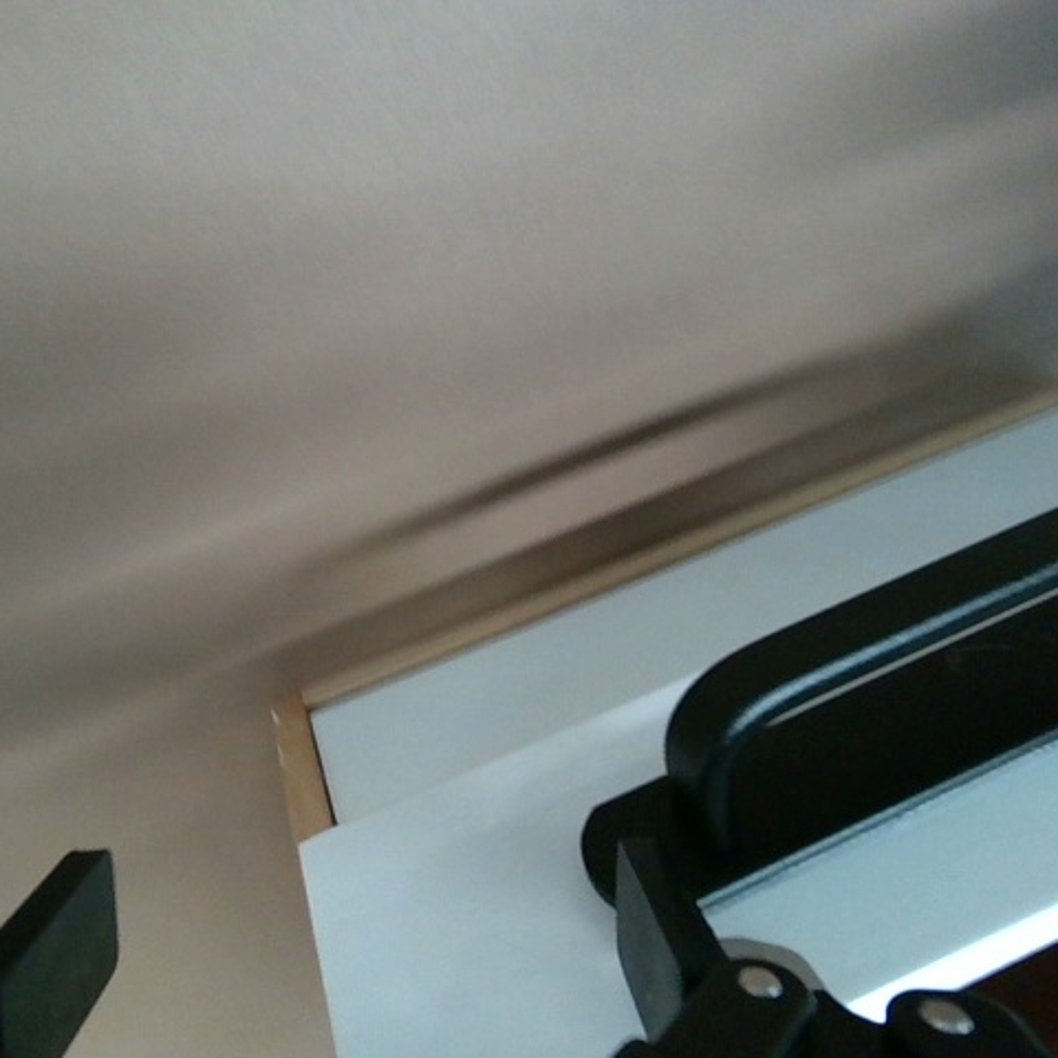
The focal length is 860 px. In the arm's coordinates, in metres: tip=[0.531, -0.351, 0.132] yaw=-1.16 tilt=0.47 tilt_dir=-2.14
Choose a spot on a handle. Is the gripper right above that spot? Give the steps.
Handle: pixel (904, 686)
Spot straight below the gripper: (280, 545)
Gap right in the image ≈ 0.112 m
Gap up in the image ≈ 0.022 m (measured in the arm's xy plane; from this camera angle, the point appears below the landing spot)
Image right, in the arm's axes = (cos(yaw), sin(yaw)) = (cos(-1.16), sin(-1.16)) = (0.399, -0.917)
Image up, in the arm's axes = (-sin(yaw), cos(yaw)) = (0.917, 0.399)
Move = gap right × image right + gap up × image up = 0.112 × (0.399, -0.917) + 0.022 × (0.917, 0.399) = (0.065, -0.094) m
New position = tip + move = (0.531, -0.351) + (0.065, -0.094) = (0.596, -0.445) m
Distance to move = √(0.065² + (-0.094)²) = 0.114 m
Lined up (within 0.02 m)? 0.114 ≥ 0.02, so no
